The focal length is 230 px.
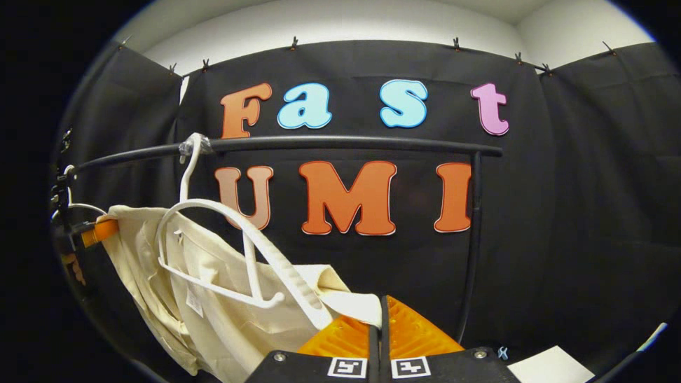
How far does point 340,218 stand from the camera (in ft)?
2.673

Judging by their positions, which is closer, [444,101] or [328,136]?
[328,136]

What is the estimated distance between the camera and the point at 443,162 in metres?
0.757

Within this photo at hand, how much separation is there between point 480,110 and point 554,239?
2.480 feet

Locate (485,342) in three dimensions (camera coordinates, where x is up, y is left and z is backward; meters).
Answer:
(-0.914, -0.710, -0.724)

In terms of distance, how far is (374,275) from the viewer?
798mm

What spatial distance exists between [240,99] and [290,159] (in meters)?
0.444

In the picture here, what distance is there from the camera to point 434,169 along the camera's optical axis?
765 millimetres

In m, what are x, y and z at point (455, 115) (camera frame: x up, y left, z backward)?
(0.349, -0.443, -0.760)

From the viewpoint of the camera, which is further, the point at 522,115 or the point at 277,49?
the point at 277,49

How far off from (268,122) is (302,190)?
1.208 ft

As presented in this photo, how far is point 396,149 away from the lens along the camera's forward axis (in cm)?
28.2

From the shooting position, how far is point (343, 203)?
0.812m

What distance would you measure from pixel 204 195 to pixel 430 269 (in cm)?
102.0

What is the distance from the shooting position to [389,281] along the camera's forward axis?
2.584 ft

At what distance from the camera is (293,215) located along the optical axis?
0.855 m

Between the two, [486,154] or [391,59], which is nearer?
[486,154]

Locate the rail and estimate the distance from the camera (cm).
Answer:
(347,143), 27.0 cm
